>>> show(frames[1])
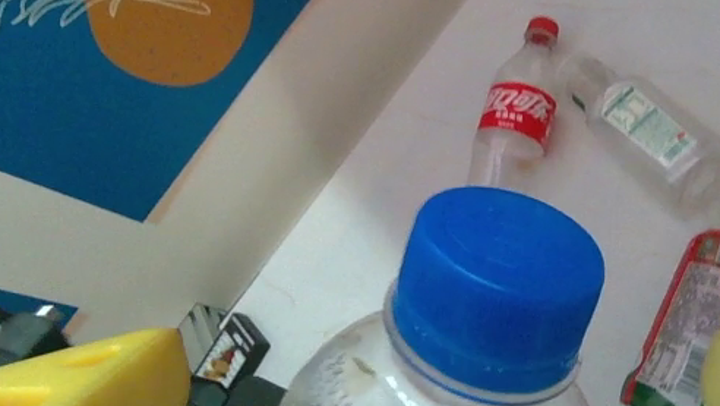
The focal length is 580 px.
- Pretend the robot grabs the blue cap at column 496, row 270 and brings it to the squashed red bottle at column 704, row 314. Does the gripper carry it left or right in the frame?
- right
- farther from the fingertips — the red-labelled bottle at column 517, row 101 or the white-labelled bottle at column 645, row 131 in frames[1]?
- the red-labelled bottle
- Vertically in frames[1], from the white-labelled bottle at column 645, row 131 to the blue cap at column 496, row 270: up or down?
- down
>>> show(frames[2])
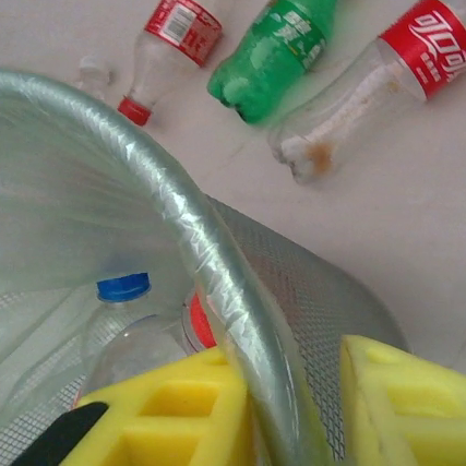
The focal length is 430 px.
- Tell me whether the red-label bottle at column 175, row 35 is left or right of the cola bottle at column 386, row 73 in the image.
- left
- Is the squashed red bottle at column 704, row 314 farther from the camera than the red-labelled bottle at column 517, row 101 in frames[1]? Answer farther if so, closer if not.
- closer
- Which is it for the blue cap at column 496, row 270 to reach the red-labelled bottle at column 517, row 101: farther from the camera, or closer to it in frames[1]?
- farther
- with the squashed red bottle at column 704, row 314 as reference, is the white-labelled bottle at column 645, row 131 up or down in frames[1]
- up
